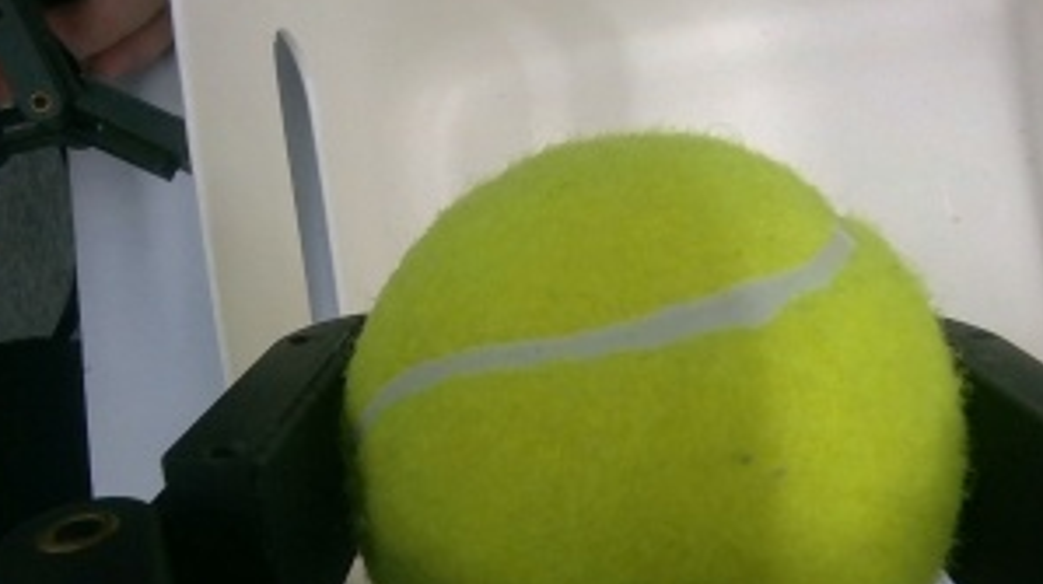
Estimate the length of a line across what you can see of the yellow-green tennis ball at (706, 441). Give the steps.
Actual size: about 6.2 cm
Endpoints: (362, 480), (960, 413)
Size in the image = sqrt((960 - 362)^2 + (480 - 413)^2) = 602 px
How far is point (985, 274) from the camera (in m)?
0.269
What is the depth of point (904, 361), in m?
0.074
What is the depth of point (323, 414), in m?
0.085
